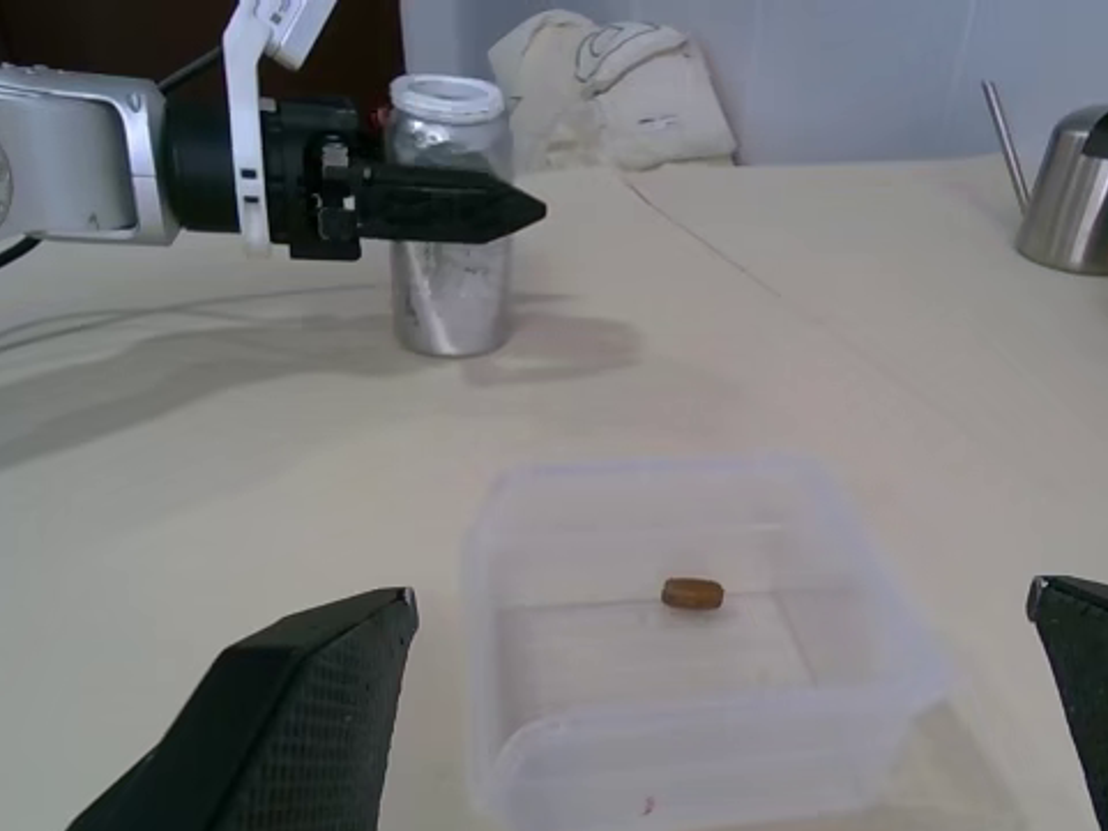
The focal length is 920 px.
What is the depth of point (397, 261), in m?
0.44
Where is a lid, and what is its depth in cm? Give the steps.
Position in the image: (429, 97)
Edges: (392, 95), (502, 103)
Size in the image = sqrt((502 - 392)**2 + (103 - 95)**2) = 110 px
Physical size ~ 4.7 cm
Depth = focal length * physical size / size in the image = 920 * 4.7 / 110 = 39.3 cm
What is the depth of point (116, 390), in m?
0.40
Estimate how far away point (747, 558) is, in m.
0.33
